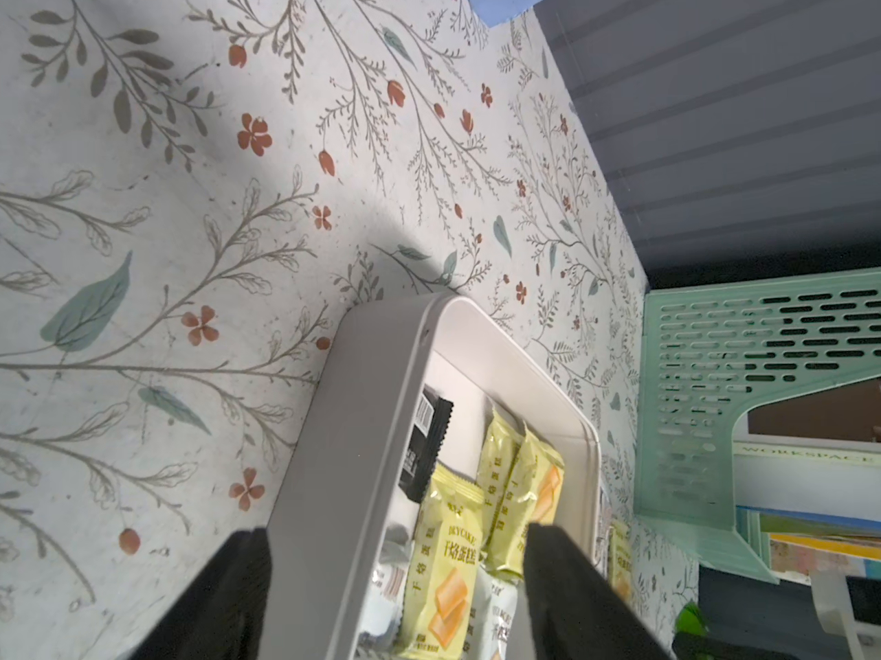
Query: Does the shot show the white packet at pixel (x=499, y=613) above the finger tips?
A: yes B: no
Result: B
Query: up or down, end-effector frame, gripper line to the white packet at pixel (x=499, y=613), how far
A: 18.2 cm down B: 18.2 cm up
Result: A
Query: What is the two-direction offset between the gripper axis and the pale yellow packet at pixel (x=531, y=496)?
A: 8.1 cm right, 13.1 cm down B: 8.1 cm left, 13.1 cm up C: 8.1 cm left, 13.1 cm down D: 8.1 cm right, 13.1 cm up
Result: A
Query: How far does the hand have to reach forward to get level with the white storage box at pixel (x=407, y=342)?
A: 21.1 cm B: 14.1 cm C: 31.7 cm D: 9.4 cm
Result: D
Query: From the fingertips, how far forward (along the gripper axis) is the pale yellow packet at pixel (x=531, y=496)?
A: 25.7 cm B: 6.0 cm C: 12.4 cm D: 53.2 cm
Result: C
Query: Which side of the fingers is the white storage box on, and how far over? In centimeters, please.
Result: 0.7 cm right
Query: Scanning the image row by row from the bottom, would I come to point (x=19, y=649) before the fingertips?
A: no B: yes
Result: B
